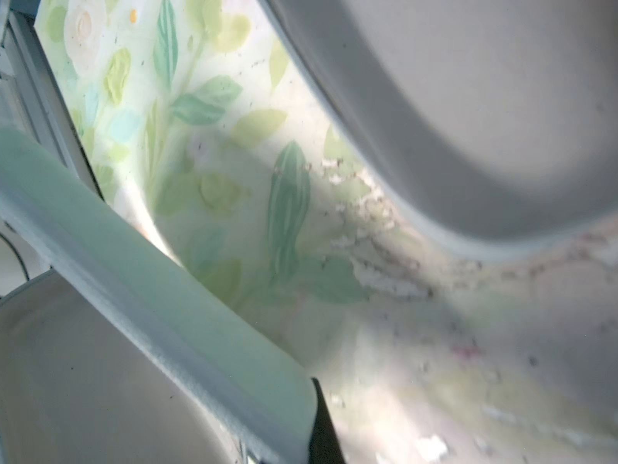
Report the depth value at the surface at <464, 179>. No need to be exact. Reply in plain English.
Its depth is about 9 centimeters.
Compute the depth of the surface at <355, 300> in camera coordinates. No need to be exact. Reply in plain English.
About 12 centimeters.
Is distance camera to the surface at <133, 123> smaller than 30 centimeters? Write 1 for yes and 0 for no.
1
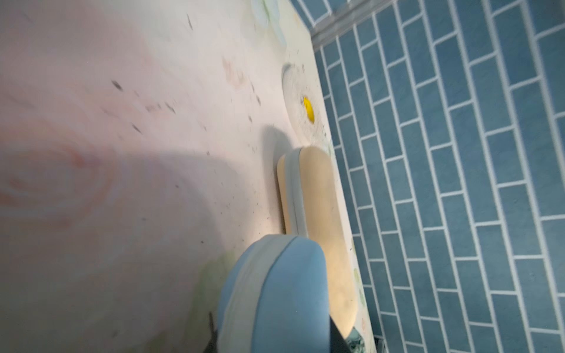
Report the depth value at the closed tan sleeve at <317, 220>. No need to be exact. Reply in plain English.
Its depth is about 17 centimeters.
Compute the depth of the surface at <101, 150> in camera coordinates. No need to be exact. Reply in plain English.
About 9 centimeters.
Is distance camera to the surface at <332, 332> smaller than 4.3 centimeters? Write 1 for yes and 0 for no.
0
